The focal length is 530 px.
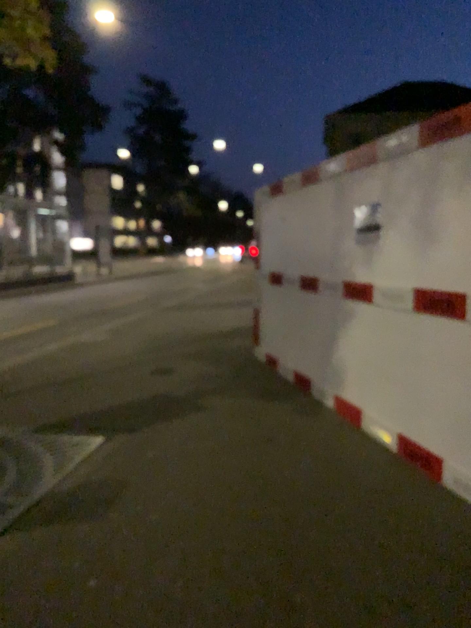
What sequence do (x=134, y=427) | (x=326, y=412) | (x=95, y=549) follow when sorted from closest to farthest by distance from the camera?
(x=95, y=549), (x=134, y=427), (x=326, y=412)

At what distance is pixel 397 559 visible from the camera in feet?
7.70

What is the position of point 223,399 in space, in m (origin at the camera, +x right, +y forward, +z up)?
(-0.10, 4.90, -0.85)

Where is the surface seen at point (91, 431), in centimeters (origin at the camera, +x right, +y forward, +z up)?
(-110, 408, -95)

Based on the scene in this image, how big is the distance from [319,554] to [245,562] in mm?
333

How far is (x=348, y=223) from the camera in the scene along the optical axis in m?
4.20

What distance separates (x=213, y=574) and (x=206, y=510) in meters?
0.57

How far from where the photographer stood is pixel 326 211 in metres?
4.59

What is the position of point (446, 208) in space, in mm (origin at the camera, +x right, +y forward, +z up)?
(1194, 3008, 555)

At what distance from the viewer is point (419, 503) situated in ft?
9.34

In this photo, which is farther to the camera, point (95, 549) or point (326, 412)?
point (326, 412)

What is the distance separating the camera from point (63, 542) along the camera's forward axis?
2543 mm

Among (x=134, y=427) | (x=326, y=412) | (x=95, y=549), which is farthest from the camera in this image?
(x=326, y=412)

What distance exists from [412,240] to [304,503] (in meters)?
1.71

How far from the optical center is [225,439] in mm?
3891

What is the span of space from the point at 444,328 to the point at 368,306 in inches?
34.5

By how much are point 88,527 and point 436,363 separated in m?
2.14

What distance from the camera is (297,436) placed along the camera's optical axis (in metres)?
3.92

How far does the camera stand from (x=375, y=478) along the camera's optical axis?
316 centimetres

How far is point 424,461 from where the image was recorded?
128 inches

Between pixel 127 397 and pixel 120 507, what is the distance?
216 cm
